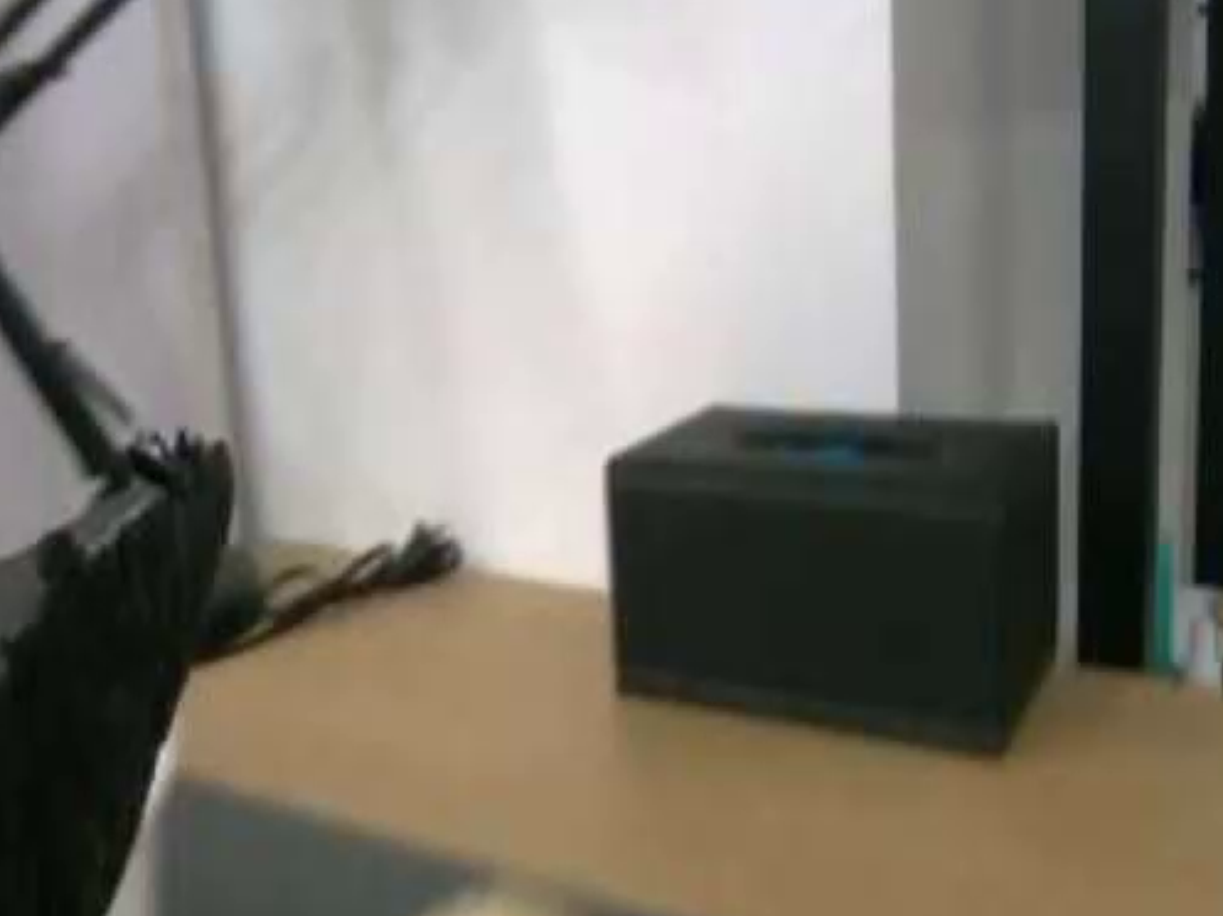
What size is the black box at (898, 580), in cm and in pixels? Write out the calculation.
Actual span ≈ 22.1 cm
Edges: (612, 567), (1057, 588)
Span in the image = √((1057 − 612)² + (588 − 567)²) = 445 px
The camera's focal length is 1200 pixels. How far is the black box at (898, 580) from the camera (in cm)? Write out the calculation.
Distance = focal length × actual span ÷ span in the image = 1200 × 22.1 ÷ 445 = 59.6 cm
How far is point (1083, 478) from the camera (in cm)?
73.9
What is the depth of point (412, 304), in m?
0.84
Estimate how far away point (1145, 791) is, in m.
0.50
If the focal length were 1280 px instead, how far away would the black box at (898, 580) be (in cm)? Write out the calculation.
Distance = focal length × actual span ÷ span in the image = 1280 × 22.1 ÷ 445 = 63.6 cm
